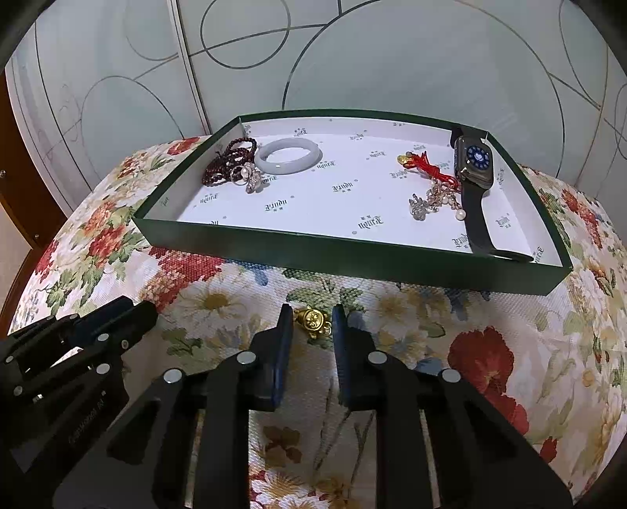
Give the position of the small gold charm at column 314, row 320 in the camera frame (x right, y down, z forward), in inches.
[0.0, 1.5, 5.0]
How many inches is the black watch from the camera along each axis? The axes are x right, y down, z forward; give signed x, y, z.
[5.6, -3.3, 6.5]
